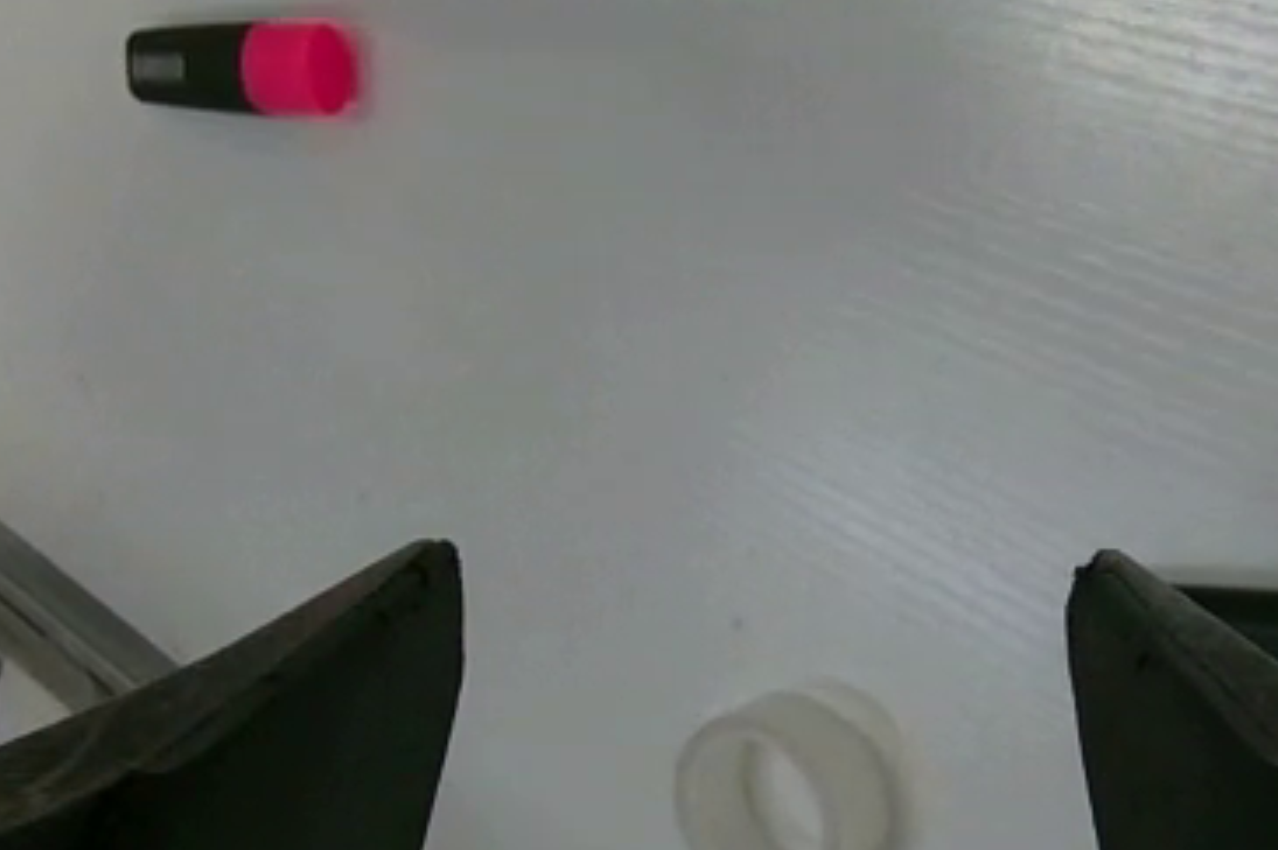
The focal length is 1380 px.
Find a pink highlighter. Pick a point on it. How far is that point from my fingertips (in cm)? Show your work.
Where the fingertips would meet: at (761, 576), depth ≈ 14.9 cm
Pink highlighter: at (274, 68), depth ≈ 39.0 cm
Ahead = object depth − fingertip depth = 39.0 − 14.9 = 24.1 cm
Right of the fingertips ≈ -14.8 cm
Down from the fingertips ≈ -11.4 cm
Straight-line distance = √(ahead² + right² + down²) = √(24.1² + (-14.8)² + (-11.4)²) = 30.5 cm
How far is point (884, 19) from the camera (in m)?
0.30
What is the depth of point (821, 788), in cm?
32.0
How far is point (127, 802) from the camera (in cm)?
8.0
